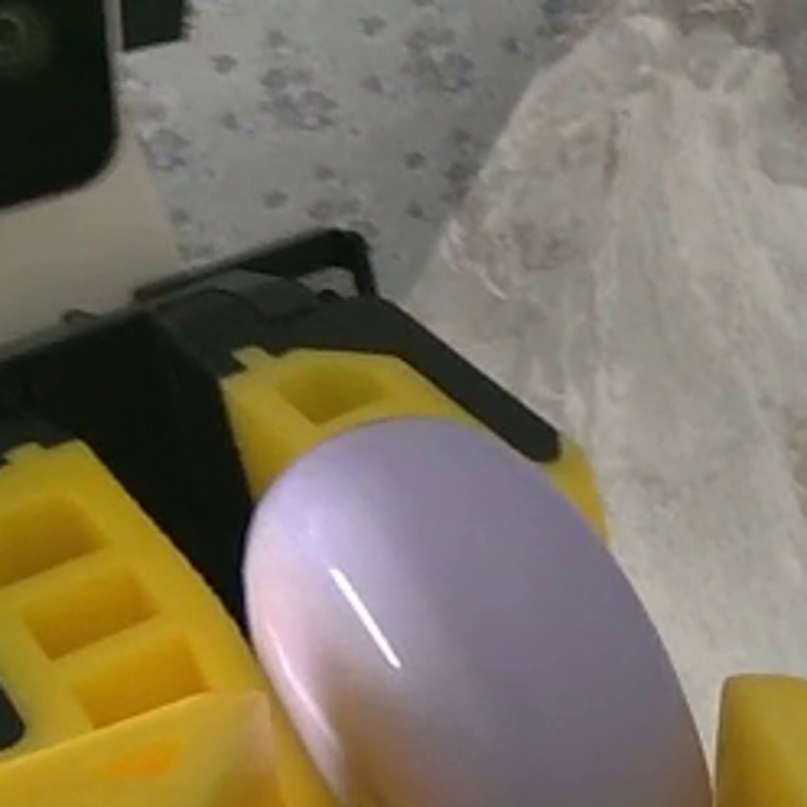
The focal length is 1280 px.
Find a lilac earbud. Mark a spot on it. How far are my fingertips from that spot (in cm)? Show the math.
Where the fingertips would meet: pixel (497, 742), depth ≈ 9.3 cm
Lilac earbud: pixel (466, 665), depth ≈ 8.6 cm
Forward = object depth − fingertip depth = 8.6 − 9.3 = -0.7 cm
Right of the fingertips ≈ -0.2 cm
Down from the fingertips ≈ -0.8 cm
Distance = √(forward² + right² + down²) = √((-0.7)² + (-0.2)² + (-0.8)²) = 1.1 cm
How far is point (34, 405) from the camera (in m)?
0.151
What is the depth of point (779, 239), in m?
0.497
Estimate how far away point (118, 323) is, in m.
0.156
